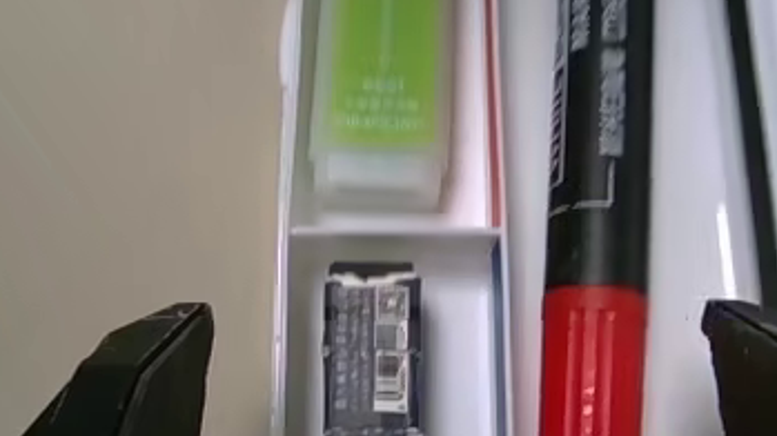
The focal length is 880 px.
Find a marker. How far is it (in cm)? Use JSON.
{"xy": [597, 228], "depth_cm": 14.4}
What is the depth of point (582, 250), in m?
0.144
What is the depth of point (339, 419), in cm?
13.9
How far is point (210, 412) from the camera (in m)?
0.150
